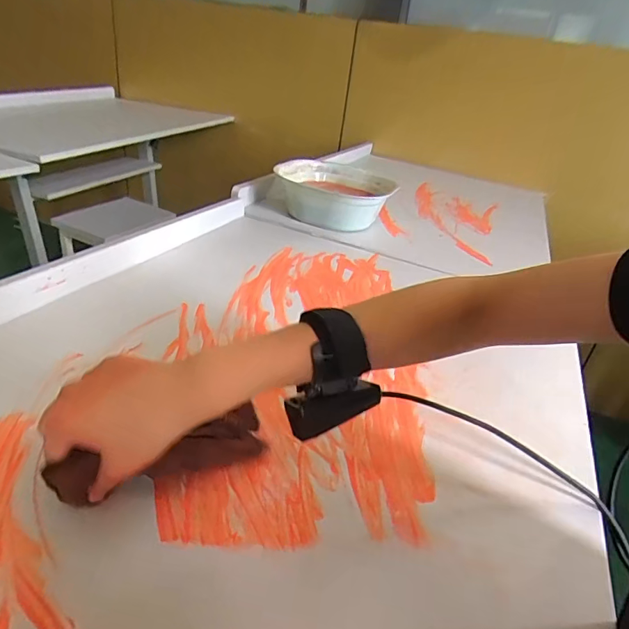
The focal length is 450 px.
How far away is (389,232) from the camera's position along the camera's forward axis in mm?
894

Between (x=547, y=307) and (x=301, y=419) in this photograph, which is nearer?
(x=547, y=307)

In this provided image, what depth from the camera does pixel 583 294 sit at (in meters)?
0.267

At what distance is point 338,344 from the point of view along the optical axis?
0.294 metres

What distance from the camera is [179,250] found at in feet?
2.336

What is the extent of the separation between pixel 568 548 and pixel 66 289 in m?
0.559

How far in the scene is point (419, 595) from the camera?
292mm

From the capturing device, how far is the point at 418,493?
36.1 centimetres

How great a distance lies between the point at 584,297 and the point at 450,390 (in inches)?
8.95

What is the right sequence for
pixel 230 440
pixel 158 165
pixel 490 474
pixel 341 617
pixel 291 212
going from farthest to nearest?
1. pixel 158 165
2. pixel 291 212
3. pixel 490 474
4. pixel 230 440
5. pixel 341 617

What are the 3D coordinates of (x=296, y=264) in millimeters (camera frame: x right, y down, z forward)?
(-28, -80, 708)

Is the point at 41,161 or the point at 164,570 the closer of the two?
the point at 164,570

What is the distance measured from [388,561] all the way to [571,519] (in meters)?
0.165

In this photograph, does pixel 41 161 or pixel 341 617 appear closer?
pixel 341 617

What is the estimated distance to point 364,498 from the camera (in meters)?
0.351

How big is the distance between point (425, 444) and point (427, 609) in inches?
5.72

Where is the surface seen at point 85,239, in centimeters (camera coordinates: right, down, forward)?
(-71.4, -23.3, 138.9)

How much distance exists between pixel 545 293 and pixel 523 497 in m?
0.188

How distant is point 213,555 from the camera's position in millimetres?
295

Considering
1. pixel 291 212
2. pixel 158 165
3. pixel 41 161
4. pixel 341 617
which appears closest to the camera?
pixel 341 617

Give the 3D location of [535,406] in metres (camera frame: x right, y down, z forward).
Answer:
(0.228, 0.095, 0.460)

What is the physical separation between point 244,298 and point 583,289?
1.364ft

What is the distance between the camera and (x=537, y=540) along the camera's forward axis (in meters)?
0.335
